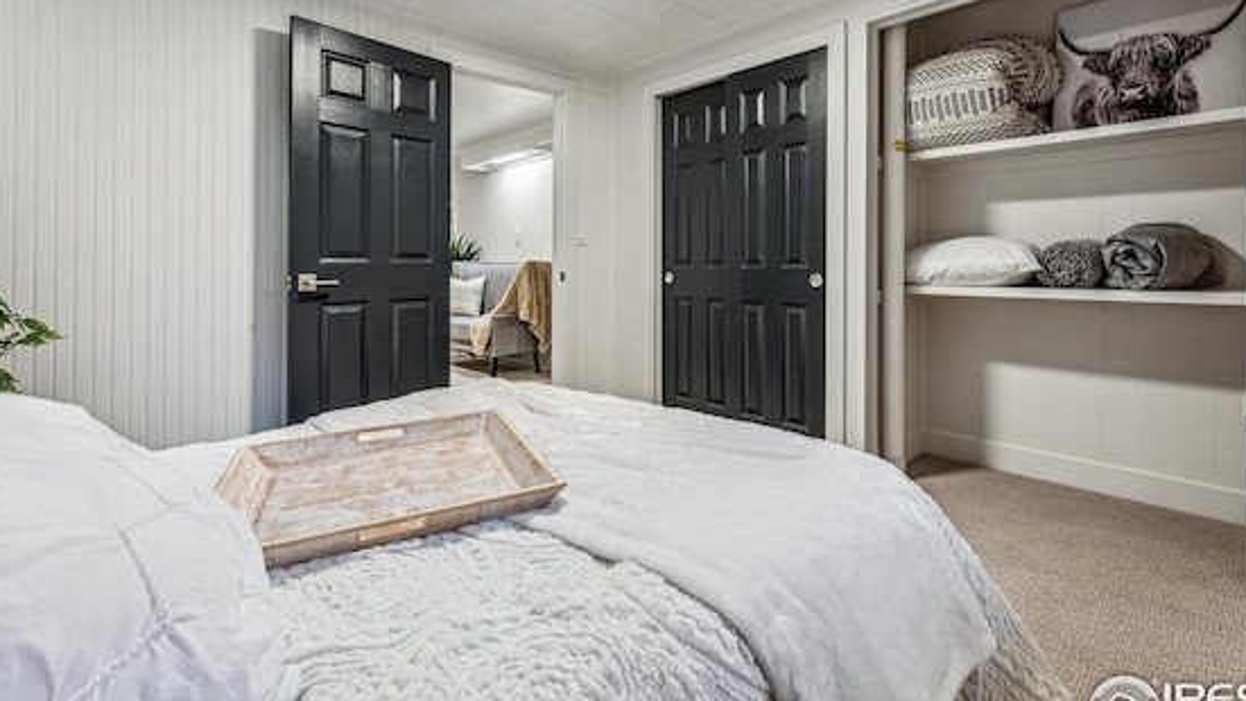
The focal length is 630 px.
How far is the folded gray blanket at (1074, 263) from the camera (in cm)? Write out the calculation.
Opposite edges: (1035, 273), (1105, 273)
Real size ≈ 27.9 cm
Apparent size = 1105 - 1035 = 70 px
Depth = focal length × real size / apparent size = 630 × 27.9 / 70 = 251.1 cm
